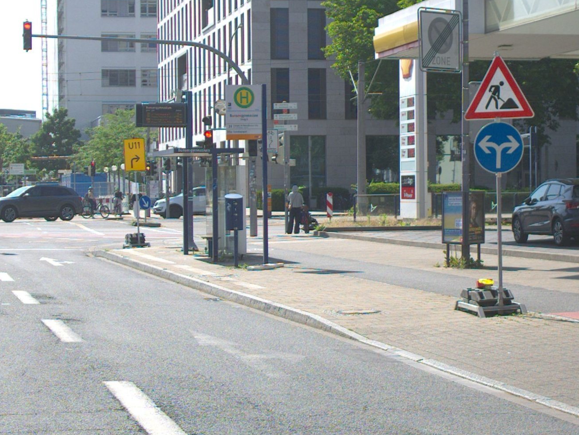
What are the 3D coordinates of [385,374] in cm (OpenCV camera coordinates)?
(85, 138, 1347)

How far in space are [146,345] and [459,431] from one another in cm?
609

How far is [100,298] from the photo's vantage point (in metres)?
23.1

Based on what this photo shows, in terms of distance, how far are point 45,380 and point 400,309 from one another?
7.49 metres

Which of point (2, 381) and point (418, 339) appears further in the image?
point (418, 339)

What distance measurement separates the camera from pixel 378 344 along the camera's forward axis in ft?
52.7

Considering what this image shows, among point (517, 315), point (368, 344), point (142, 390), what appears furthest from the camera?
point (517, 315)

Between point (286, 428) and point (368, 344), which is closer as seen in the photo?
point (286, 428)

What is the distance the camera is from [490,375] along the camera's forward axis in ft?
43.2

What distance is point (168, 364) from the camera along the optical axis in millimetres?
13880

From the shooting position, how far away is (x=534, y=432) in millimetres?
10208

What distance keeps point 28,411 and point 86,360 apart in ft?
11.4

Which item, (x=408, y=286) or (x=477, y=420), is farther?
(x=408, y=286)

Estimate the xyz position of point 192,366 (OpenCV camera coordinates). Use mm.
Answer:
(-882, 1341, 13742)

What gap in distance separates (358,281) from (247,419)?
14068 millimetres

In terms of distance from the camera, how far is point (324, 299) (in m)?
21.3

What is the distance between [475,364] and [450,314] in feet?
13.5

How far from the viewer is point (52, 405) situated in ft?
36.3

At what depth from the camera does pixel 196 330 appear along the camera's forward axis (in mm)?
17648

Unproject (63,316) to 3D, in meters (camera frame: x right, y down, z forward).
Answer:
(-2.89, 1.26, 19.32)

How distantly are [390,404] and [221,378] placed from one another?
1.96 m

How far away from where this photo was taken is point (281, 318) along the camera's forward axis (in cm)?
1957

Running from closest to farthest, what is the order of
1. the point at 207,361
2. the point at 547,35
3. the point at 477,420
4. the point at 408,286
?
1. the point at 477,420
2. the point at 207,361
3. the point at 408,286
4. the point at 547,35
